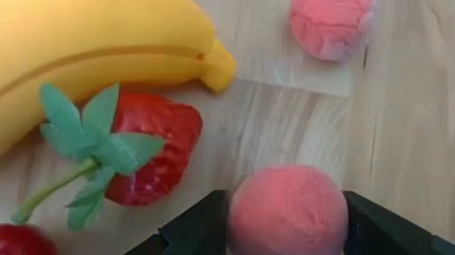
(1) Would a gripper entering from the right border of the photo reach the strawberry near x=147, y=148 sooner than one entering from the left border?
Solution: no
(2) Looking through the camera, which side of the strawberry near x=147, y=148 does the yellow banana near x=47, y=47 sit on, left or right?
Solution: left
